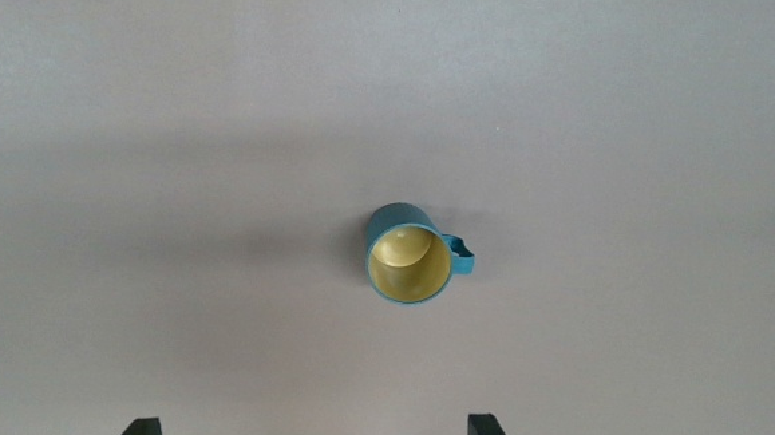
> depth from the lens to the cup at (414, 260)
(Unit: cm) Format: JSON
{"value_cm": 58.3}
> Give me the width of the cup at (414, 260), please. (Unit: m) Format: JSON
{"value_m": 0.091}
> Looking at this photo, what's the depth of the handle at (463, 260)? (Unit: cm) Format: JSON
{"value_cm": 50.5}
